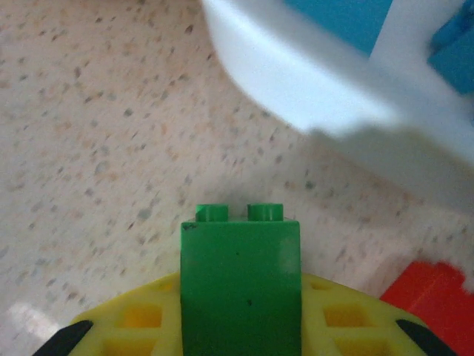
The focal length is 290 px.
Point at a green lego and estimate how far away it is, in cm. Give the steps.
Position in the image: (241, 263)
Opposite edges: (181, 279), (301, 279)
Apparent size = 301 - 181 = 120 px
Actual size ≈ 3.1 cm
Depth = focal length * actual size / apparent size = 290 * 3.1 / 120 = 7.5 cm
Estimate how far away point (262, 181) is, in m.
0.109
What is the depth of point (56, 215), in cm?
10.7
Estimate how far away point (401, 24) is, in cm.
10.9
